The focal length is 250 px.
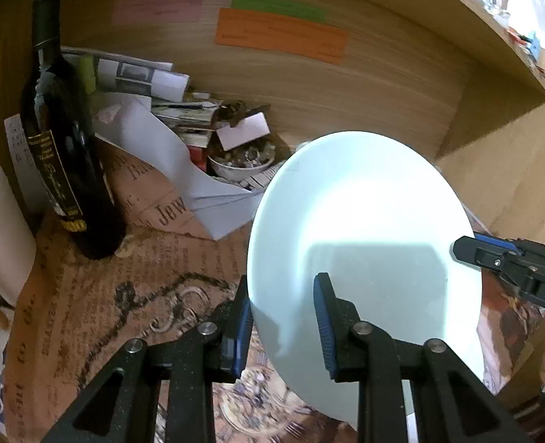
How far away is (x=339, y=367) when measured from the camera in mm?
64

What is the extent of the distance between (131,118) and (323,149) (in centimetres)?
21.2

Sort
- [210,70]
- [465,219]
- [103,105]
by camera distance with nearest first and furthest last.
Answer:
1. [465,219]
2. [103,105]
3. [210,70]

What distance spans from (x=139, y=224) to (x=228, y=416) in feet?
0.735

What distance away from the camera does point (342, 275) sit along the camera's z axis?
13.4 centimetres

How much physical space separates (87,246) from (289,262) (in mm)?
235

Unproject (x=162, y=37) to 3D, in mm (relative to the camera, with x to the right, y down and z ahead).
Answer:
(-171, -273, 269)

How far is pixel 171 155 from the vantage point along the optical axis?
10.35 inches

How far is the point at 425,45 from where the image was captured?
309 millimetres

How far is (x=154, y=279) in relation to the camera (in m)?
0.226

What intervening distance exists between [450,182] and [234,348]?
575 millimetres

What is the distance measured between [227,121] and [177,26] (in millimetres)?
179

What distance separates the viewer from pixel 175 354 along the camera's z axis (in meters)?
0.066

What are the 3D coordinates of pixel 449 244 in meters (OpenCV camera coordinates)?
(0.140, 0.019, 0.159)

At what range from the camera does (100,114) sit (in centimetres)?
18.8

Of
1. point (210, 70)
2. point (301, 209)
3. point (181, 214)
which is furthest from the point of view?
point (210, 70)

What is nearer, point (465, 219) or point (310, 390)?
point (310, 390)

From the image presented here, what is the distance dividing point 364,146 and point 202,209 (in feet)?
0.712

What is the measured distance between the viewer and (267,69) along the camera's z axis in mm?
338

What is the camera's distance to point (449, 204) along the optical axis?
0.535 ft

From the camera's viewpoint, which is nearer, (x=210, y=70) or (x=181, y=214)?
(x=181, y=214)

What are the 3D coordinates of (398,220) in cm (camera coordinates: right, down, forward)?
(8.9, -0.1, 15.9)

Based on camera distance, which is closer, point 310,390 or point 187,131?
point 310,390
